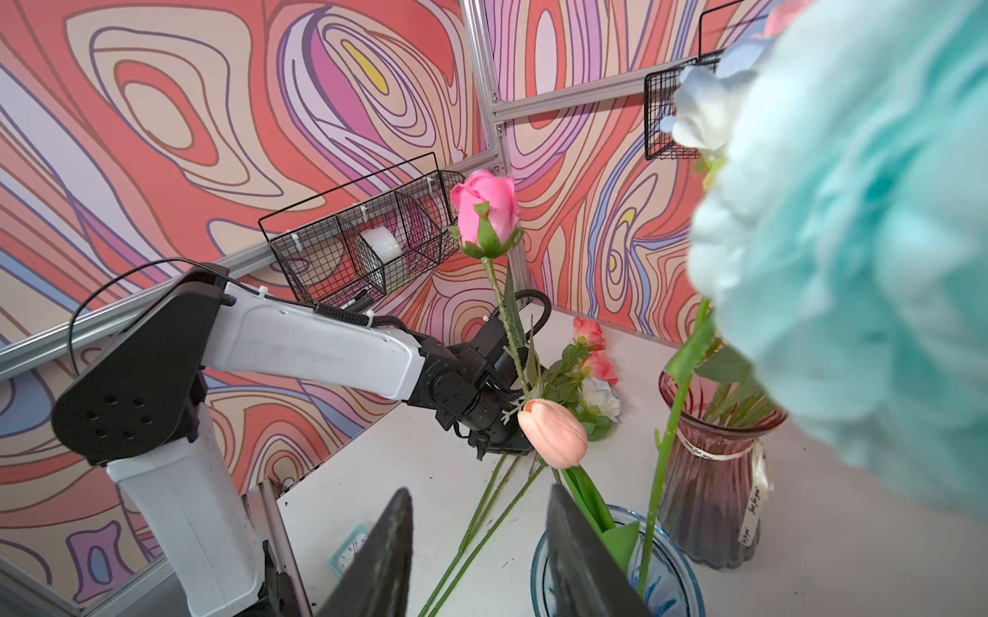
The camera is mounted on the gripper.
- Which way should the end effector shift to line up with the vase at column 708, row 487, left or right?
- Right.
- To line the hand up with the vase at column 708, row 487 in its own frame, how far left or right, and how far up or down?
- Right by 235 mm / down by 214 mm.
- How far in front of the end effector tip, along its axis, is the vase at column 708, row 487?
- 165 mm.
